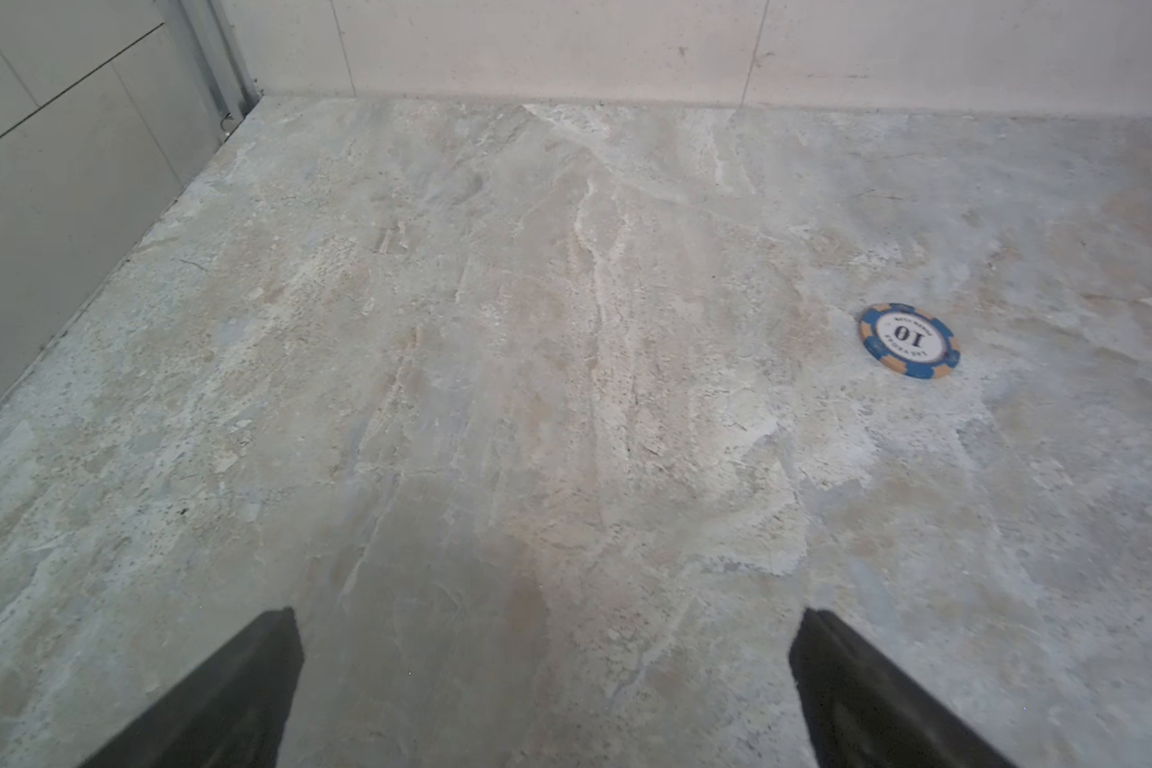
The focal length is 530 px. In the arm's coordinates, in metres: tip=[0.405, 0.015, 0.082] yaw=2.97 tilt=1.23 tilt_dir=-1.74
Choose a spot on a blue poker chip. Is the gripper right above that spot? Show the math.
Blue poker chip: at (904, 335)
Spot straight below the gripper: (543, 731)
Offset right in the picture ≈ 0.164 m
Offset up in the picture ≈ 0.134 m
Picture right, in the arm's axes = (cos(yaw), sin(yaw)) = (cos(2.97), sin(2.97)) = (-0.985, 0.171)
Picture up, in the arm's axes = (-sin(yaw), cos(yaw)) = (-0.171, -0.985)
Move = offset right × picture right + offset up × picture up = 0.164 × (-0.985, 0.171) + 0.134 × (-0.171, -0.985) = (-0.184, -0.104) m
Target = tip + move = (0.405, 0.015) + (-0.184, -0.104) = (0.221, -0.089) m
Length of the move = √((-0.184)² + (-0.104)²) = 0.211 m
Lined up (within 0.02 m)? 0.211 ≥ 0.02, so no
